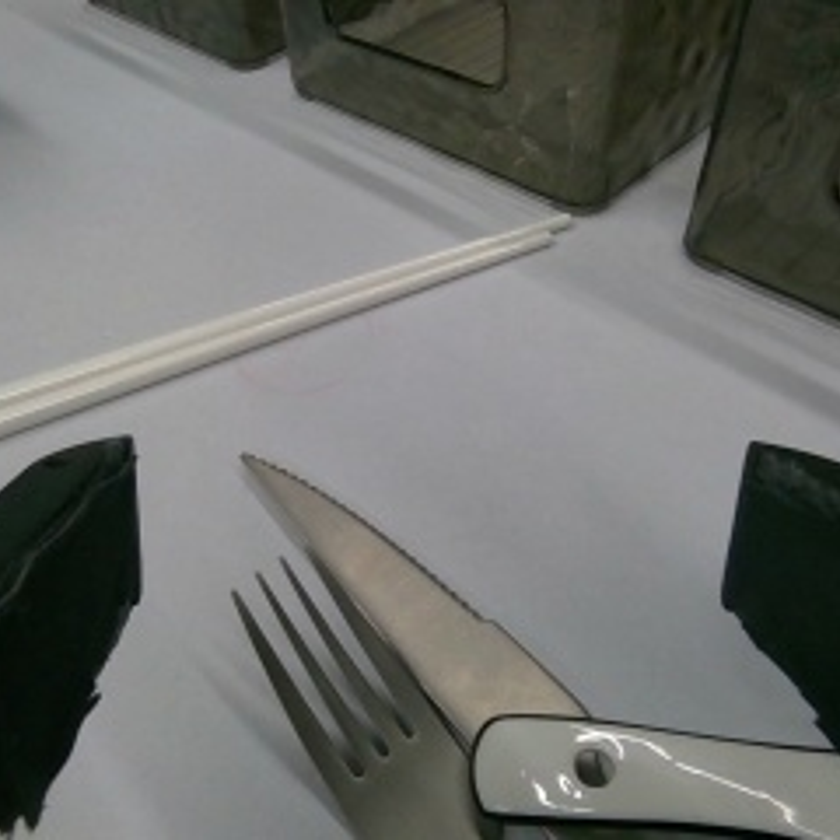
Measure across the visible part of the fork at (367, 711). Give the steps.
Real span ~ 2.4 cm
Edges: (304, 748), (416, 683)
Span in pixels = sqrt((416 - 304)**2 + (748 - 683)**2) = 129 px
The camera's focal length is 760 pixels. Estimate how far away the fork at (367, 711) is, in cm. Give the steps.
Depth = focal length * real span / span in pixels = 760 * 2.4 / 129 = 14.1 cm
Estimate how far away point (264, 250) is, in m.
0.25
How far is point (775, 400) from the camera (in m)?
0.18
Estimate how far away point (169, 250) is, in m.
0.25
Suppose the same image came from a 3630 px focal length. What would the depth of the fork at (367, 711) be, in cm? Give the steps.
Depth = focal length * real span / span in pixels = 3630 * 2.4 / 129 = 67.5 cm
